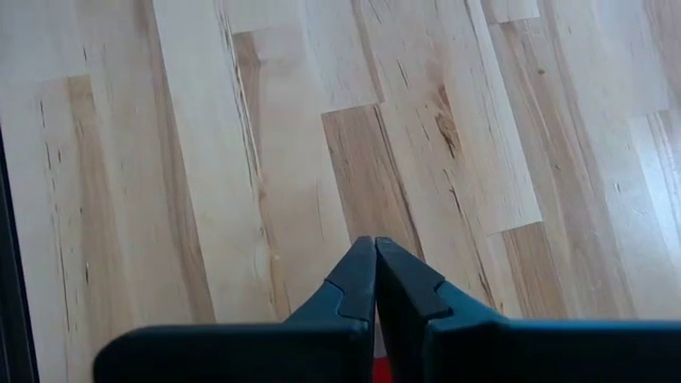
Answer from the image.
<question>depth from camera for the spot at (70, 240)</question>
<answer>196 mm</answer>
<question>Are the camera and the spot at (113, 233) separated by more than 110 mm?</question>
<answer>yes</answer>
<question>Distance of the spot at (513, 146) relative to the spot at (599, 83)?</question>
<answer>87 mm</answer>
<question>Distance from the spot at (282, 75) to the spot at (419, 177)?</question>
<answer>111 mm</answer>
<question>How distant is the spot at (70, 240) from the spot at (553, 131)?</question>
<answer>316 mm</answer>
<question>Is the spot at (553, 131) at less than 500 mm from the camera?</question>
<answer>yes</answer>
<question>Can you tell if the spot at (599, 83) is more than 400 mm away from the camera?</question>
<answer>no</answer>
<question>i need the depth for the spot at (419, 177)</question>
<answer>226 mm</answer>
